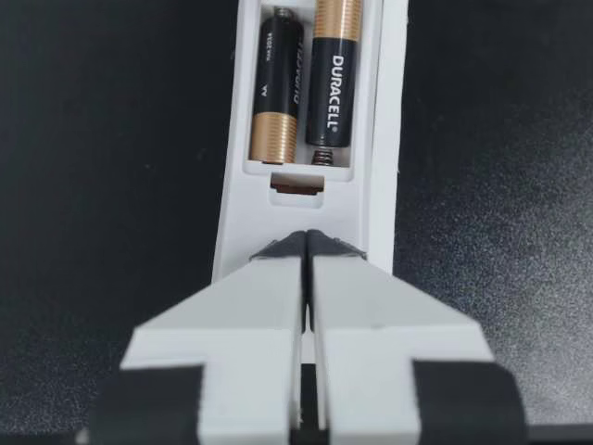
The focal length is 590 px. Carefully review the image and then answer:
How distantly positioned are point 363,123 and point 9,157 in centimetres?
12.3

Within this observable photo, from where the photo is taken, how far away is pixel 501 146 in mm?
205

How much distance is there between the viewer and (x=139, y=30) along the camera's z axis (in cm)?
20.9

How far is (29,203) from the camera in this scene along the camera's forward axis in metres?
0.200

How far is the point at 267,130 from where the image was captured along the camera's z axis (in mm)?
162

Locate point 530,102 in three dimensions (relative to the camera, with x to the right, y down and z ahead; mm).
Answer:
(76, -41, 207)

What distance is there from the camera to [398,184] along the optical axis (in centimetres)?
20.2

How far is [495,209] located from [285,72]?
8.7 centimetres

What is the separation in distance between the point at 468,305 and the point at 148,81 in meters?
0.134

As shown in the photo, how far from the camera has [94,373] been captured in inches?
7.54

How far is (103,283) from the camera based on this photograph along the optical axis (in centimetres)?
19.6

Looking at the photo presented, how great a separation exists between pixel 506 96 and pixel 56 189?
158 mm

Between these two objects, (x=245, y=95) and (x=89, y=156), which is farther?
(x=89, y=156)

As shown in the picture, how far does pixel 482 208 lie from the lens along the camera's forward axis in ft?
0.661

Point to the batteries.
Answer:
(319, 83)

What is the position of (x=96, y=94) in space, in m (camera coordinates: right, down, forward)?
(-0.076, -0.044, 0.206)

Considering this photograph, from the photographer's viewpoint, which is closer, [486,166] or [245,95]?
[245,95]
